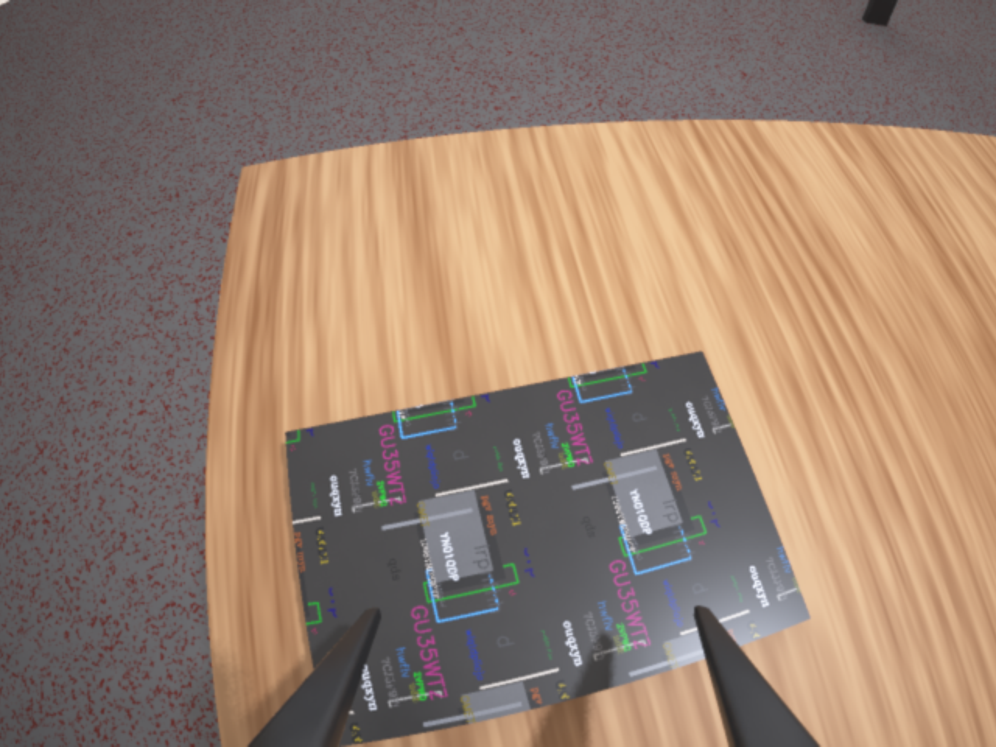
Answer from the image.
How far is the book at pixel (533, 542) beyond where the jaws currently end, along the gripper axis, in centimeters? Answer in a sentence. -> The fingertips would come level with the book at pixel (533, 542) after a forward move of 5.5 cm.
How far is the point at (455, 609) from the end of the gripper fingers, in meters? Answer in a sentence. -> The separation between the fingertips and the point at (455, 609) measures 0.053 m.
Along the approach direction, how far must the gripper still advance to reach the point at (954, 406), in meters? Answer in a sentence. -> Ignoring sideways offset, the point at (954, 406) is ahead of the fingertips along the gripper's pointing direction by 0.128 m.
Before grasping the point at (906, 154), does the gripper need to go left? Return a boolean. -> false
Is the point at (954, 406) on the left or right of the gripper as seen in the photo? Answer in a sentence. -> Aligning the TCP with the point at (954, 406) requires a shift to the right.
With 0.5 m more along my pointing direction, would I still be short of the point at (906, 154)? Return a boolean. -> false
